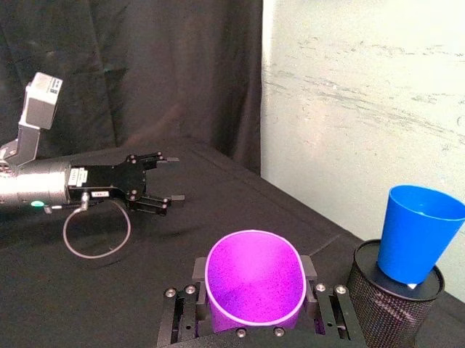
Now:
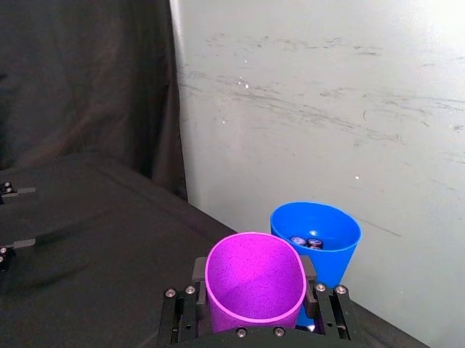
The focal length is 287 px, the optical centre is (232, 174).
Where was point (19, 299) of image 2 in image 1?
[159, 242]
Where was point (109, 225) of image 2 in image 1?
[214, 198]
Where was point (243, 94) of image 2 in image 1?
[330, 94]
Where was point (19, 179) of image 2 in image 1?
[135, 154]
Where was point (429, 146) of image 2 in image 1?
out of view
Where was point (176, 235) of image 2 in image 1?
[271, 212]
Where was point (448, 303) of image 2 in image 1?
out of view
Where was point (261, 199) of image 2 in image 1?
[334, 195]
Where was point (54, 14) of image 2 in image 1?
[174, 18]
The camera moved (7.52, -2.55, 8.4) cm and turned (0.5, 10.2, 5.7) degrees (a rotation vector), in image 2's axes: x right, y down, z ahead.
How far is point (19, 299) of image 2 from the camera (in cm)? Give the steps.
Same point in image 1: (159, 242)
Lens distortion: small
Without the rotation = (159, 242) rotated by (-0.5, -10.2, -5.7) degrees = (109, 259)
Disparity in x = 109 - 19 = 90 px
Pixels from centre = 109 - 232 = -123 px
Depth = (focal length · move right - pixels from centre · move ahead) / disparity = (287 · 7.52 - (-123) · 8.4) / 90 = (2158.24 - (-1033.2)) / 90 = 3191.44 / 90 = 35.5 cm
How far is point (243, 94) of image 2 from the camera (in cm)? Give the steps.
Same point in image 1: (330, 94)
Lens distortion: small
Without the rotation = (330, 94) rotated by (-0.5, -10.2, -5.7) degrees = (268, 93)
Disparity in x = 268 - 243 = 25 px
Pixels from centre = 268 - 232 = 36 px
Depth = (focal length · move right - pixels from centre · move ahead) / disparity = (287 · 7.52 - 36 · 8.4) / 25 = (2158.24 - 302.4) / 25 = 1855.84 / 25 = 74.2 cm
